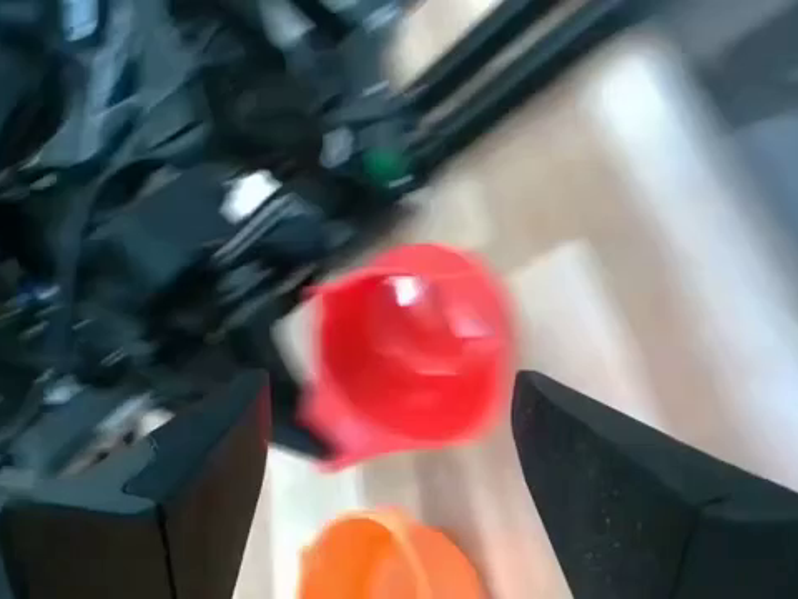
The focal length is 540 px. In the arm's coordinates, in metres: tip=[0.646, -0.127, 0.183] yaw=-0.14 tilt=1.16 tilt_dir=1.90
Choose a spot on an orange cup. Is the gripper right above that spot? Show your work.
Orange cup: pixel (378, 556)
Going straight down, the gripper lands at: (679, 522)
Gap right in the picture ≈ -0.150 m
Gap up in the picture ≈ 0.004 m
Picture right, in the arm's axes = (cos(yaw), sin(yaw)) = (cos(-0.14), sin(-0.14)) = (0.990, -0.140)
Picture up, in the arm's axes = (-sin(yaw), cos(yaw)) = (0.140, 0.990)
Move = gap right · picture right + gap up · picture up = -0.150 · (0.990, -0.140) + 0.004 · (0.140, 0.990) = (-0.148, 0.025) m
Target = tip + move = (0.646, -0.127) + (-0.148, 0.025) = (0.498, -0.102) m
Length of the move = √((-0.148)² + 0.025²) = 0.150 m
Lined up (within 0.02 m)? 0.150 ≥ 0.02, so no
